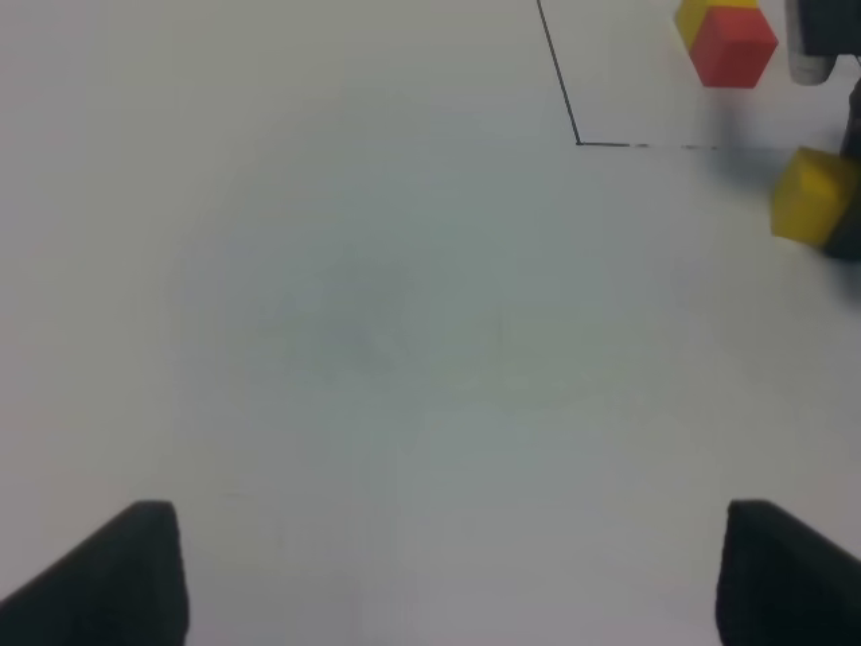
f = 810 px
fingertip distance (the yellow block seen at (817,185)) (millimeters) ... 437
